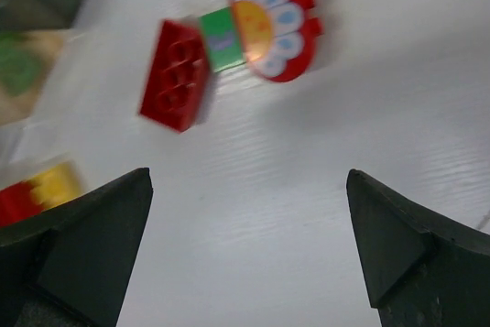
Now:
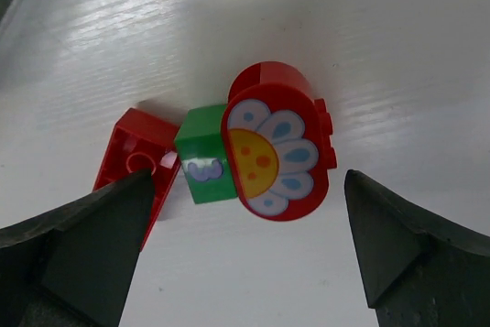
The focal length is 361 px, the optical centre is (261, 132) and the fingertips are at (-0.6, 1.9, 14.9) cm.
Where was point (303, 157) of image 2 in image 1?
[291, 18]
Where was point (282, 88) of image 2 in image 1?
out of view
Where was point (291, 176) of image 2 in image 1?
[284, 37]
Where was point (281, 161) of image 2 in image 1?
[275, 24]
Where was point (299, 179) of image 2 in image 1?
[290, 38]
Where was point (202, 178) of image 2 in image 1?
[218, 47]
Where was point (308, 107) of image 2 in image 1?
out of view
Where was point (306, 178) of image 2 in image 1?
[295, 37]
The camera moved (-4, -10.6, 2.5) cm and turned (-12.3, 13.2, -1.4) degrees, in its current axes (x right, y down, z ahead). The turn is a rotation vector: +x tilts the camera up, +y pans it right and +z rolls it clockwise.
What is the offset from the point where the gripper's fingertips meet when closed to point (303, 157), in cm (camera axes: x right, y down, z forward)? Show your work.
In image 1: (291, 18)
Lens distortion: small
Corrected for the turn = (291, 18) rotated by (12.3, -13.2, 1.4) degrees = (210, -77)
Disparity in y = -77 - 157 = -234 px
Pixels from centre = -77 - 132 = -209 px
Depth = (focal length · move down - pixels from centre · move ahead) / disparity = (361 · (-10.6) - (-209) · 2.5) / (-234) = (-3826.6 - (-522.5)) / (-234) = -3304.1 / (-234) = 14.1 cm
Right of the camera = (x - centre x) · depth / focal length = (303 - 261) · 14.1 / 361 = 1.6 cm
Down from the camera = (y - centre y) · depth / focal length = (157 - 132) · 14.1 / 361 = 1.0 cm
Offset = (right, down, depth) - fingertips = (1.6, 1.0, 14.1) - (-0.6, 1.9, 14.9) = (2.2, -0.9, -0.8) cm
Between the fingers? maybe
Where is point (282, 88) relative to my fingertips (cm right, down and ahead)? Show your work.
In image 1: out of view, so can't triangulate
Depth ≈ 13.1 cm
Right of the camera = (x - centre x) · depth / focal length = (282 - 261) · 13.1 / 361 = 0.8 cm
Down from the camera = (y - centre y) · depth / focal length = (88 - 132) · 13.1 / 361 = -1.6 cm
Offset = (right, down, depth) - fingertips = (0.8, -1.6, 13.1) - (-0.6, 1.9, 14.9) = (1.4, -3.5, -1.8) cm
Between the fingers? no
